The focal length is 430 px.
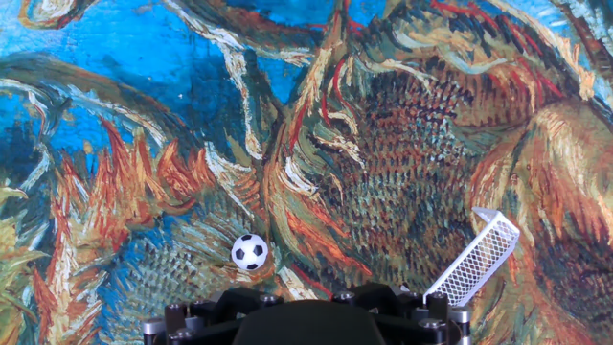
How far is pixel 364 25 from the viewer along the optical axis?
0.437 metres

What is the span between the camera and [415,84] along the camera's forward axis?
43.9 centimetres

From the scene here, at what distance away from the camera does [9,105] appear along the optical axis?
433 mm

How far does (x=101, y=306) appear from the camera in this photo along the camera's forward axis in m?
0.439

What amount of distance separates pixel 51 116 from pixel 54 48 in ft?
0.222

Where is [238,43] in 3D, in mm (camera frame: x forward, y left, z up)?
(435, 73, 136)

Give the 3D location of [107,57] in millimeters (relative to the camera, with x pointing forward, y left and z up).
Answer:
(433, 202, 121)

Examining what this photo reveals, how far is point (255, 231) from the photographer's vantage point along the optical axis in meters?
0.442

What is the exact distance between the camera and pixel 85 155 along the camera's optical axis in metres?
0.435

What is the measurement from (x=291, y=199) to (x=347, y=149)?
0.252ft

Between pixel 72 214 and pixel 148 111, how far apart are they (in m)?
0.129

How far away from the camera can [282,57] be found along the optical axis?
436 millimetres

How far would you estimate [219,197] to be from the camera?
0.440 m

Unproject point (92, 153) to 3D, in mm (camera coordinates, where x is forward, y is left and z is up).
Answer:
(435, 218, 25)

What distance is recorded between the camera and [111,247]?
43.8 cm

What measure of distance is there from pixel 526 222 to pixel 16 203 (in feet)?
1.693

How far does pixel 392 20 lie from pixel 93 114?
0.314 meters

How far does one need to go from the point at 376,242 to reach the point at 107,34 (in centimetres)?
34.1
